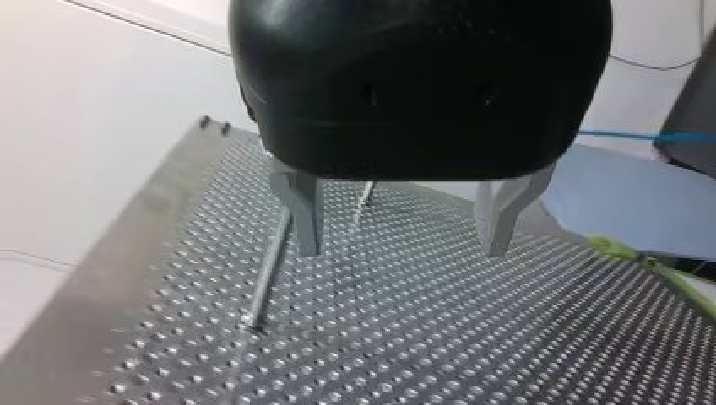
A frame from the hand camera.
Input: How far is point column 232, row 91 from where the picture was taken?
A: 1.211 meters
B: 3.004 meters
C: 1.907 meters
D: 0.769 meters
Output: A
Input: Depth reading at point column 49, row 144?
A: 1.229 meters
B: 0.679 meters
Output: A
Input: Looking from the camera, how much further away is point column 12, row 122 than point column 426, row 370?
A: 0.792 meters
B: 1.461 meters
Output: A
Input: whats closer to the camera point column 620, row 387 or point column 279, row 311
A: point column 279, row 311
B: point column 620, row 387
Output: A
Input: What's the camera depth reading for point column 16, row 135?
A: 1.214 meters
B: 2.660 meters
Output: A
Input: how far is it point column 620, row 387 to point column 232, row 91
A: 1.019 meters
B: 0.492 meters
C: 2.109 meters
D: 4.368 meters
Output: A
